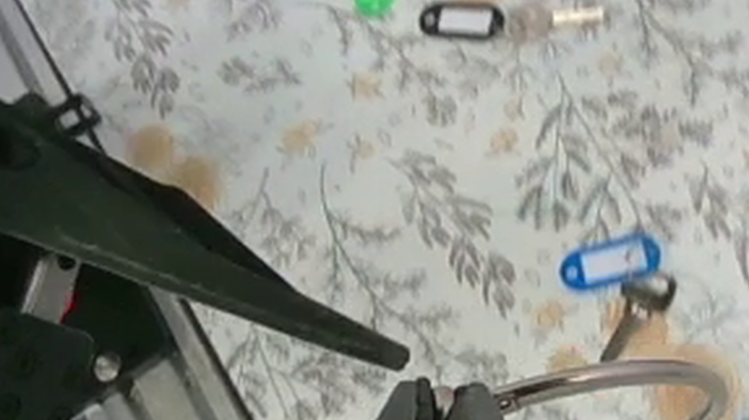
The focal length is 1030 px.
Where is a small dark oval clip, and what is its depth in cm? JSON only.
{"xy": [455, 19], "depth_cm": 56.1}
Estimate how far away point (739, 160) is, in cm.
49.7
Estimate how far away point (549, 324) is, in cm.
48.9
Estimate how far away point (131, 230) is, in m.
0.178
